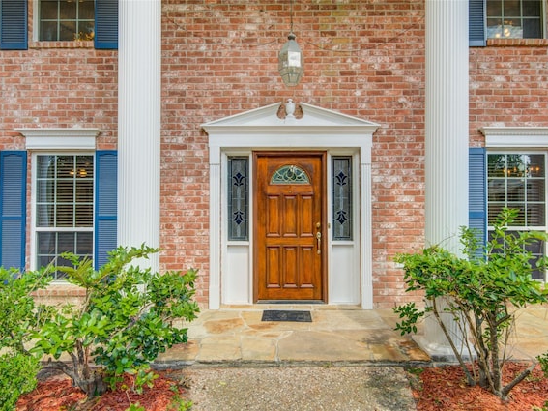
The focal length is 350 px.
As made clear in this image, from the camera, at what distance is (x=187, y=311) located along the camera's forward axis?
269 centimetres

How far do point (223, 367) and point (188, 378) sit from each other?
32cm

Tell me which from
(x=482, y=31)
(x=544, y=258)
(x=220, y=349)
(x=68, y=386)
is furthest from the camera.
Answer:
(x=482, y=31)

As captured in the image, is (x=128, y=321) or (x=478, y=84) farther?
(x=478, y=84)

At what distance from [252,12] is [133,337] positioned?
4390 mm

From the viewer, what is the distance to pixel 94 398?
2575 mm

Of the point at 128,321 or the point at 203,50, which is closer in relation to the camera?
the point at 128,321

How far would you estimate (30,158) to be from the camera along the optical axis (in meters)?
4.87

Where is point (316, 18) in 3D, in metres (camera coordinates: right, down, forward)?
(0.59, -2.60, 4.85)

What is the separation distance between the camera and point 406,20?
4.80 m

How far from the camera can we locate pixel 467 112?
127 inches

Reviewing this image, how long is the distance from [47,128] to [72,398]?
12.1 feet

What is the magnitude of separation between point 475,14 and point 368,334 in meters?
4.46

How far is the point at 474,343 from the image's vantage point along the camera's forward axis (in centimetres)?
274

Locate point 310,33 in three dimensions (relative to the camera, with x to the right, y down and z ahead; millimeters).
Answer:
(514, -2400, 4855)

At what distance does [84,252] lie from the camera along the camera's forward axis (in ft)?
16.2

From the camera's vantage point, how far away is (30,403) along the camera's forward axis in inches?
100

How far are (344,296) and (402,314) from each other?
1873 mm

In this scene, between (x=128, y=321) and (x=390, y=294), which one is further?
(x=390, y=294)

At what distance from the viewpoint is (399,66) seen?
4.81 m

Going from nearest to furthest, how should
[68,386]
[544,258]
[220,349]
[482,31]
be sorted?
[544,258]
[68,386]
[220,349]
[482,31]

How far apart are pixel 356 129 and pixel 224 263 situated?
262cm

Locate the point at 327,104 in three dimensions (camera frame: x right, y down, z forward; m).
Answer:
(0.74, -1.40, 4.83)
